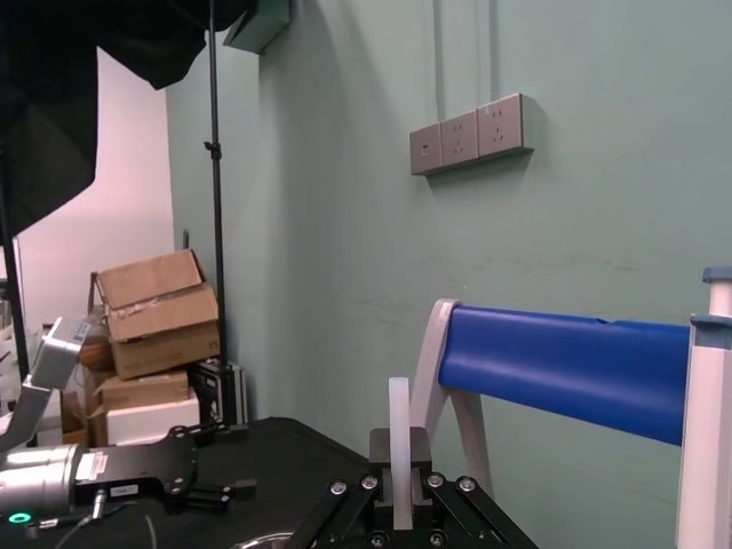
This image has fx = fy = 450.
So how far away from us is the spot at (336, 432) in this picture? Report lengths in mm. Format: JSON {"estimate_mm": 1289}
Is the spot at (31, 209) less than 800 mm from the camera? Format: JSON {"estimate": false}
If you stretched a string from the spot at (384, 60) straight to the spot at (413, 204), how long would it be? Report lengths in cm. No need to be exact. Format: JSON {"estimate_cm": 34}
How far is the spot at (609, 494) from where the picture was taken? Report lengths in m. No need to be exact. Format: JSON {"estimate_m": 0.68}
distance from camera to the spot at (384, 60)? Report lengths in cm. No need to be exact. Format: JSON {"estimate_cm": 101}
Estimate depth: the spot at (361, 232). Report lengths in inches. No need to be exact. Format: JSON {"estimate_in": 44}
